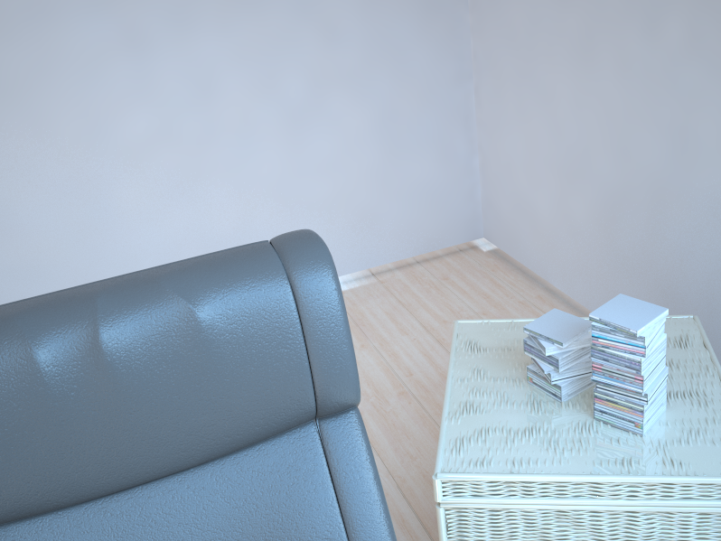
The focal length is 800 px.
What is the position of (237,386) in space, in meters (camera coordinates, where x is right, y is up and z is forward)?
(-0.19, -0.18, 1.26)

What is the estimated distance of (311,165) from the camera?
3.74m

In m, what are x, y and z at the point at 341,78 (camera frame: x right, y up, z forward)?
(-0.09, 0.88, 3.63)

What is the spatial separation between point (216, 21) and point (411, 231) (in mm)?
1403

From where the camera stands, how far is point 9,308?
123 cm

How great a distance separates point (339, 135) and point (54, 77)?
1.25 m

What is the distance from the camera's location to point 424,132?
12.7 feet

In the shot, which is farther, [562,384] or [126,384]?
[562,384]

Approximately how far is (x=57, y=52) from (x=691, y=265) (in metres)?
2.53

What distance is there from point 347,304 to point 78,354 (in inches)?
104

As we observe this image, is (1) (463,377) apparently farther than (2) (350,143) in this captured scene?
No

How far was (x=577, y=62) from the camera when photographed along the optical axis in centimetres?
301

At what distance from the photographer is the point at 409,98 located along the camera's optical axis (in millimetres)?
3783

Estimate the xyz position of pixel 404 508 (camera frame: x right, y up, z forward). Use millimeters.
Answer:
(137, -743, 2526)

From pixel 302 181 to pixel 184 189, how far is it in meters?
0.54

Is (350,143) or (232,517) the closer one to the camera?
(232,517)

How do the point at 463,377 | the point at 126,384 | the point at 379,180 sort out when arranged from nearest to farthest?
the point at 126,384 < the point at 463,377 < the point at 379,180

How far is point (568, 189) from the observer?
3305 mm

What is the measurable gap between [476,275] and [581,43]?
1.32m

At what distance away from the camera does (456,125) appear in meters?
3.92

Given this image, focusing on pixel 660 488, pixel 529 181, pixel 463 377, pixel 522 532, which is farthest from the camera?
pixel 529 181

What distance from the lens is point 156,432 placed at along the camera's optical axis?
1239mm

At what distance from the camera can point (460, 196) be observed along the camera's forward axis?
13.4 ft
